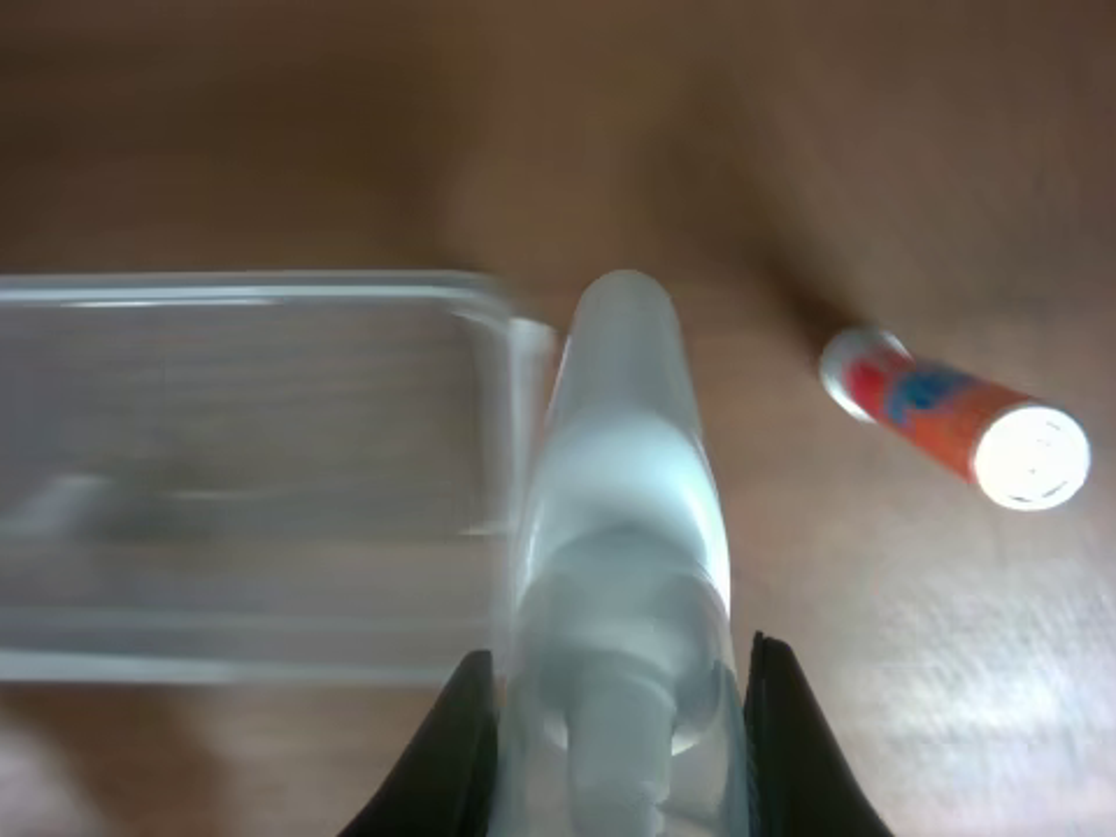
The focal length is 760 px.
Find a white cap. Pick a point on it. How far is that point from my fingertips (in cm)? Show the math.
Where the fingertips would meet: at (573, 692), depth ≈ 9.5 cm
White cap: at (1033, 454), depth ≈ 19.3 cm
Forward = object depth − fingertip depth = 19.3 − 9.5 = 9.8 cm
Right of the fingertips ≈ 11.9 cm
Down from the fingertips ≈ -2.5 cm
Distance = √(forward² + right² + down²) = √(9.8² + 11.9² + (-2.5)²) = 15.6 cm
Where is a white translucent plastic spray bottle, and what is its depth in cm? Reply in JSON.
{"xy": [640, 673], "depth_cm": 8.3}
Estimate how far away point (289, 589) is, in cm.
36.4
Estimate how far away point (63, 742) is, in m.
0.390
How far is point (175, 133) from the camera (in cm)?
33.0
